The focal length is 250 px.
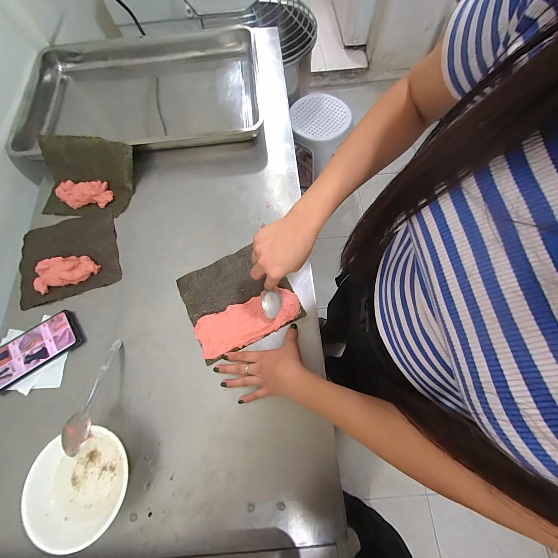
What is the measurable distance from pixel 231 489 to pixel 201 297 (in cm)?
31.1

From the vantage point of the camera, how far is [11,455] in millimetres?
418

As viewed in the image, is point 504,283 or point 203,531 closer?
point 504,283

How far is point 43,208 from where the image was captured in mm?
575

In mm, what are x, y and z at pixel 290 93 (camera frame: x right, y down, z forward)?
(50, -803, 1099)

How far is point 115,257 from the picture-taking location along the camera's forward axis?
1.724 feet

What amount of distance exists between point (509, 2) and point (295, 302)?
40.0 centimetres

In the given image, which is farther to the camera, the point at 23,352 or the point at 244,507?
the point at 23,352

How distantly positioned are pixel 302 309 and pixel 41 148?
2.180 ft

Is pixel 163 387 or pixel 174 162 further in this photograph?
pixel 174 162

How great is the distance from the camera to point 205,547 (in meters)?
0.362

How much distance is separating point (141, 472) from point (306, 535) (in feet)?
0.869

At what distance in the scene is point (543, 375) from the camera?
4.47 inches

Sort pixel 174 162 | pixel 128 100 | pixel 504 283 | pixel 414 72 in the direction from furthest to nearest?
pixel 128 100
pixel 174 162
pixel 414 72
pixel 504 283

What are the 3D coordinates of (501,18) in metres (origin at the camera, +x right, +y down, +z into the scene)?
(0.152, -0.178, 0.173)

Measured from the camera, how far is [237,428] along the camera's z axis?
408 mm

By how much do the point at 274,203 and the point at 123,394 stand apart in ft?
1.531

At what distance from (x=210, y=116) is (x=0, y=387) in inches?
32.85

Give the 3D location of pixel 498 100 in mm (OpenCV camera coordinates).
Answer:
(104, -84, 120)

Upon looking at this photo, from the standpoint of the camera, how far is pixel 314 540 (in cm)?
35.9

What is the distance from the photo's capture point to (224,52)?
2.320 feet

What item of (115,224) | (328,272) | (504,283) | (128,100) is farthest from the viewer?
(328,272)

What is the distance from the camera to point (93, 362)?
1.514 feet
